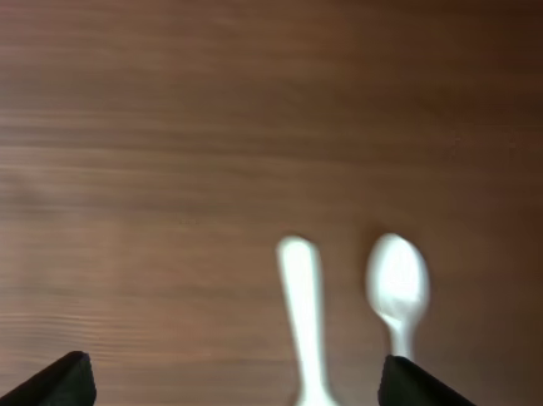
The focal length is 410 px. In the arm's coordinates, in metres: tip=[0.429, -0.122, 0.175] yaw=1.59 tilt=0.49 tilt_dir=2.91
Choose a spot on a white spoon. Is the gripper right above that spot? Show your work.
White spoon: at (396, 267)
Where the gripper would land: (200, 288)
Error right in the picture ≈ 0.138 m
Error up in the picture ≈ 0.014 m
Picture right, in the arm's axes = (cos(yaw), sin(yaw)) = (cos(1.59), sin(1.59)) = (-0.019, 1.000)
Picture up, in the arm's axes = (-sin(yaw), cos(yaw)) = (-1.000, -0.019)
Move = error right × picture right + error up × picture up = 0.138 × (-0.019, 1.000) + 0.014 × (-1.000, -0.019) = (-0.017, 0.138) m
Goal = tip + move = (0.429, -0.122) + (-0.017, 0.138) = (0.412, 0.016) m
Distance to move = √((-0.017)² + 0.138²) = 0.139 m
Lined up (within 0.02 m)? 0.139 ≥ 0.02, so no
